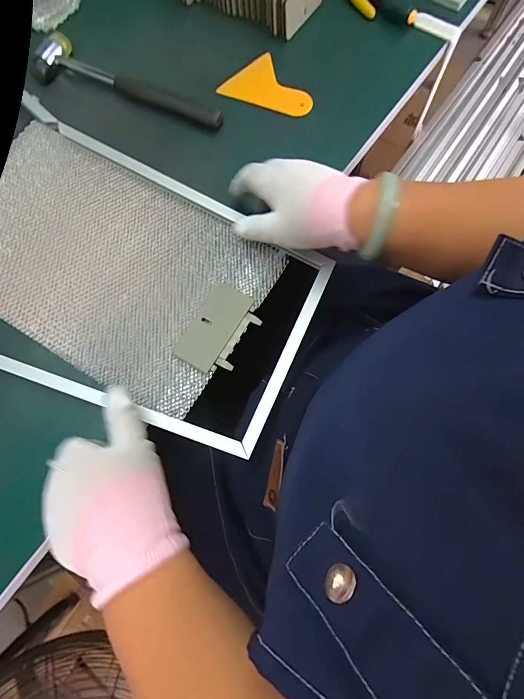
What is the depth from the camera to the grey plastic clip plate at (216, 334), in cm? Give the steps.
Edges: (244, 293), (195, 369)
Real span across the line of sight ≈ 8.6 cm
Span in pixels = √((244 − 195)² + (369 − 293)²) = 90 px
Focal length ≈ 380 px
Distance = focal length × real span / span in pixels = 380 × 8.6 / 90 = 36.3 cm
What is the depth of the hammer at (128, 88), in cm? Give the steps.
Edges: (41, 42), (218, 130)
Real span across the line of sight ≈ 23.3 cm
Span in pixels = √((218 − 41)² + (130 − 42)²) = 198 px
Distance = focal length × real span / span in pixels = 380 × 23.3 / 198 = 44.7 cm
